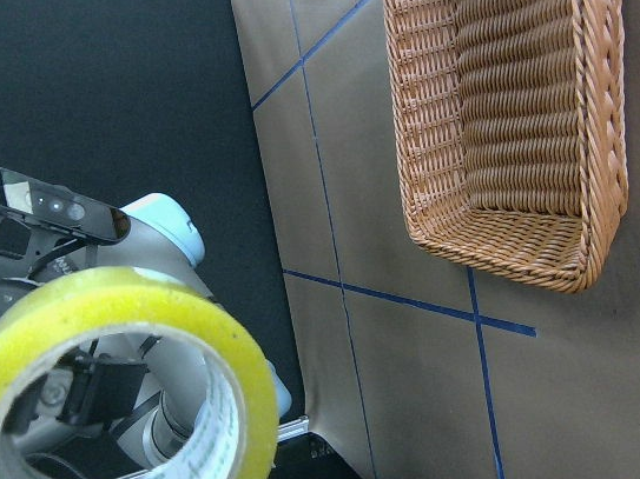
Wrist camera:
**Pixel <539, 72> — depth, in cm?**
About 43.2 cm.

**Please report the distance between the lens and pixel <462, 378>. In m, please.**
About 0.654 m.

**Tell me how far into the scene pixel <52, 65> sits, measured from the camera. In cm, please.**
About 119.5 cm.

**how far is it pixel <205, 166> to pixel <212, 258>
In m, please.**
About 0.222 m.

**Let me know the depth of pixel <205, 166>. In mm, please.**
About 1311 mm.

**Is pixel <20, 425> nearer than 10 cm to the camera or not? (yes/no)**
No.

